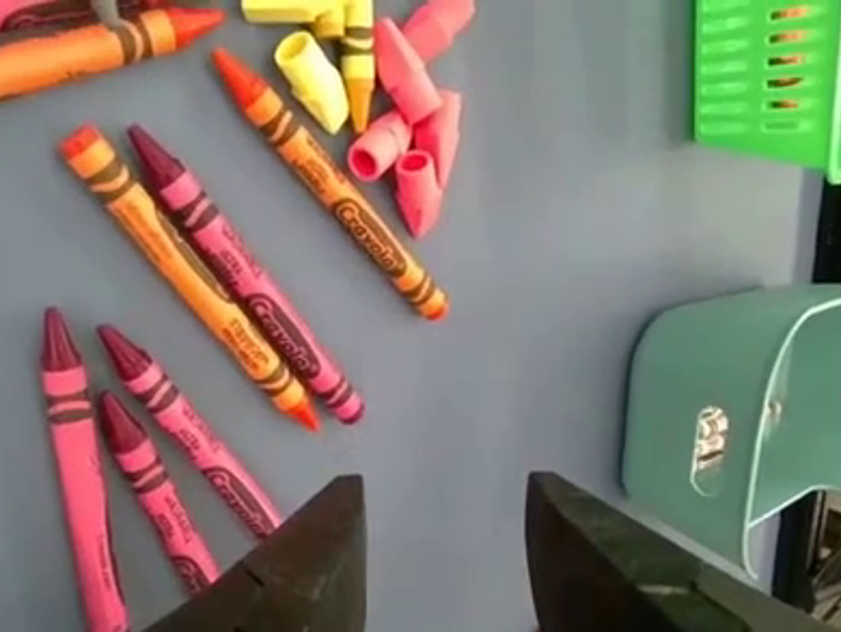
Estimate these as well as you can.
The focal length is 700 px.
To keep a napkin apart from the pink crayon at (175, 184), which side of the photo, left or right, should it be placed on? Right.
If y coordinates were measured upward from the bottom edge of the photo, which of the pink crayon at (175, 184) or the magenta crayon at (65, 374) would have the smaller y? The magenta crayon.
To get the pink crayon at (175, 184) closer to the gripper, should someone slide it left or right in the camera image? Right.
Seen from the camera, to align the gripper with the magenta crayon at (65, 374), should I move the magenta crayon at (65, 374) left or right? Right.
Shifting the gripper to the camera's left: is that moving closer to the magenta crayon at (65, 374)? Yes.
